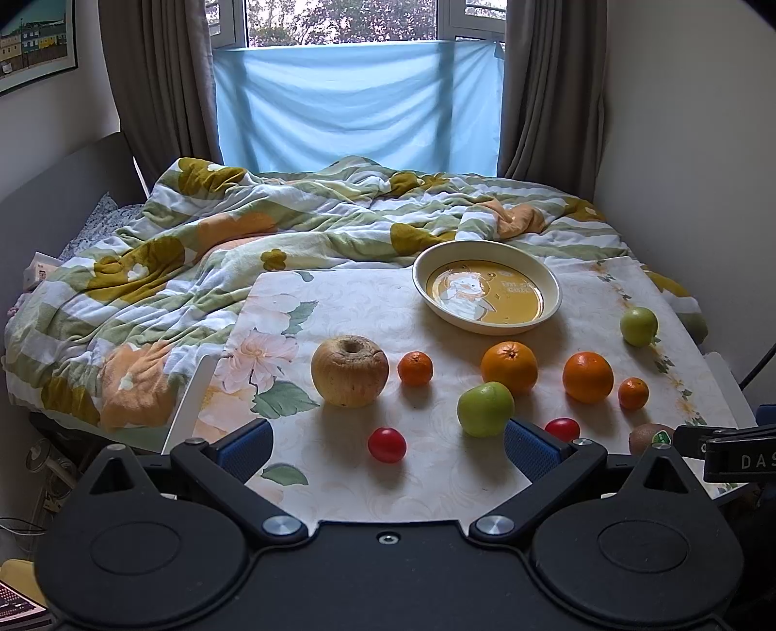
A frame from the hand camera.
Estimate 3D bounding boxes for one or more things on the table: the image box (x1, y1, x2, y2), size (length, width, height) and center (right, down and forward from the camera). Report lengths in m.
red cherry tomato: [368, 428, 407, 464], [0.031, 0.024, 0.025], [-0.001, 0.113, 0.293] m
green apple: [457, 382, 515, 437], [0.049, 0.035, 0.046], [0.086, 0.089, 0.305] m
large yellowish apple: [311, 335, 388, 407], [0.065, 0.056, 0.061], [-0.033, 0.058, 0.331] m
orange fruit: [563, 351, 614, 404], [0.051, 0.043, 0.043], [0.206, 0.067, 0.331] m
orange fruit: [397, 351, 433, 386], [0.033, 0.022, 0.029], [0.027, 0.057, 0.357] m

